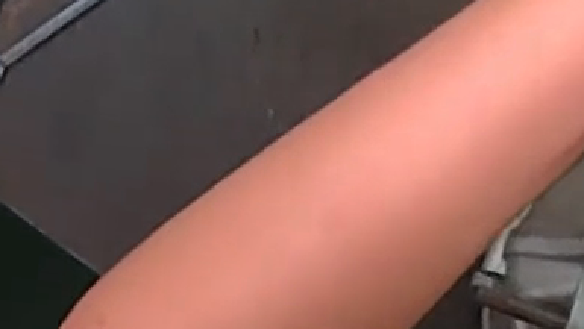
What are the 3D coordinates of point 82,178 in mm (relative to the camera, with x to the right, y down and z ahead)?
(-165, 11, 722)

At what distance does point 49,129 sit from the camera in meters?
0.726

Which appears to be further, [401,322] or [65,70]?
[65,70]

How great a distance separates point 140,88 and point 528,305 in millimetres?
334

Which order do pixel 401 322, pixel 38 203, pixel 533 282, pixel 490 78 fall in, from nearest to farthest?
pixel 490 78, pixel 401 322, pixel 533 282, pixel 38 203

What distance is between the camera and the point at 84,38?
737mm

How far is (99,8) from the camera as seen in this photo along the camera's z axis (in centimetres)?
73.9

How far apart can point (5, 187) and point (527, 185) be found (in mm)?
534

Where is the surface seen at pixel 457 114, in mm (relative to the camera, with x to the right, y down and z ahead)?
(42, -13, 246)

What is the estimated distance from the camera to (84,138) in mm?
727

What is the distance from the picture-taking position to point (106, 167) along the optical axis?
724mm

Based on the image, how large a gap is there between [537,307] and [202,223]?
38.9 centimetres

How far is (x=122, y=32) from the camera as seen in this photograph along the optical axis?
73.9 cm

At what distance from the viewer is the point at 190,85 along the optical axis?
2.437ft

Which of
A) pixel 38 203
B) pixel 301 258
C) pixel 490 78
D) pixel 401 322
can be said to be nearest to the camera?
pixel 490 78

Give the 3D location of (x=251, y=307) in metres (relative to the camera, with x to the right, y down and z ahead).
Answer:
(-0.012, 0.041, 0.269)

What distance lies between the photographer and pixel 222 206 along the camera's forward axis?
0.281 meters

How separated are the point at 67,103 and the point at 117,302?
47.3 centimetres

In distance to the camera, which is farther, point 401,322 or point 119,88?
point 119,88

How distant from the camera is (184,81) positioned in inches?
29.25

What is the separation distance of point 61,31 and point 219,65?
13.0 centimetres

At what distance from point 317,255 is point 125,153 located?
1.596ft

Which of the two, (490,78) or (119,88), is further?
(119,88)
